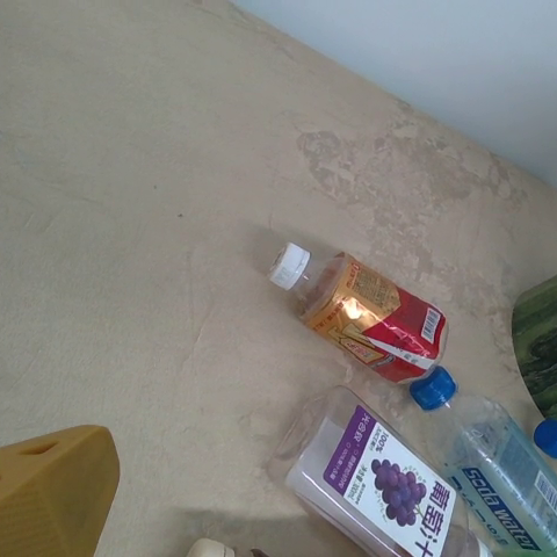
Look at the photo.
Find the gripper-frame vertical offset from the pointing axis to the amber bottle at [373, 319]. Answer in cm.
8.6 centimetres down

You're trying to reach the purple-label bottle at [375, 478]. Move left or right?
Right

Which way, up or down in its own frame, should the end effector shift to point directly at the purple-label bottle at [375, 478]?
Down

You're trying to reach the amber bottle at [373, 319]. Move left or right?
Right

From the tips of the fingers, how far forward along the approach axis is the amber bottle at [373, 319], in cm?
18.9 centimetres

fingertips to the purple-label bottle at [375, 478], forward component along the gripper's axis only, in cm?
11.8 centimetres

